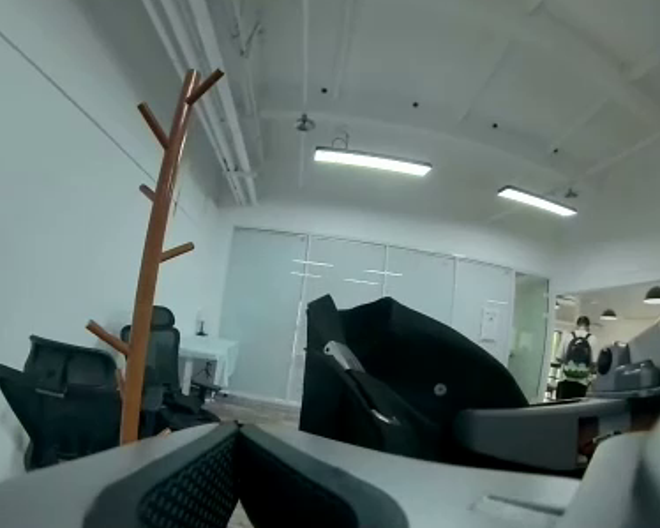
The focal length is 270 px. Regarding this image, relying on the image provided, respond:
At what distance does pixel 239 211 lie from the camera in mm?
3547

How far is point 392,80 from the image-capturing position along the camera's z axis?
8.770 feet

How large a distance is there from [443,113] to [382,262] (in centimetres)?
198.0

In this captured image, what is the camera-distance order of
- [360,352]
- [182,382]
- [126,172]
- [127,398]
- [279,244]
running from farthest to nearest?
[279,244], [182,382], [126,172], [127,398], [360,352]

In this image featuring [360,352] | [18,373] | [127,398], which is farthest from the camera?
[18,373]

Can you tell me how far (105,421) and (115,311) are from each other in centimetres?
105.0

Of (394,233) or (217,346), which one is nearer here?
(217,346)

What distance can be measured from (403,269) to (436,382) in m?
3.700

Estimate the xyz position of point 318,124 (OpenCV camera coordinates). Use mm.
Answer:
(-65, -1634, 3037)

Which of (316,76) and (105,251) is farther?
(316,76)

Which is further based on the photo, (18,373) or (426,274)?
(426,274)

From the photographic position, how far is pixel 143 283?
0.353m

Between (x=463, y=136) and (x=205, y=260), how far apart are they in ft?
11.519

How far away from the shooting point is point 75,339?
945 millimetres

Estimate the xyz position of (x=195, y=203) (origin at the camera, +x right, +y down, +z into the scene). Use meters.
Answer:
(-1.418, -0.692, 2.601)

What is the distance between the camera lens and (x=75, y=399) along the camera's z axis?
1.515 ft

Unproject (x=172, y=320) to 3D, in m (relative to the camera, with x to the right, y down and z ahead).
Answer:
(-1.098, 0.396, 1.612)

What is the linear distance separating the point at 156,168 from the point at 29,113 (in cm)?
116.9

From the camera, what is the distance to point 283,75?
8.473 feet

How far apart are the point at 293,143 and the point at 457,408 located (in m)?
3.758

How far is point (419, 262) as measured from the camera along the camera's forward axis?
12.485 feet

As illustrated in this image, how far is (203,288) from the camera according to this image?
3141 millimetres

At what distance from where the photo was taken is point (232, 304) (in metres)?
3.324
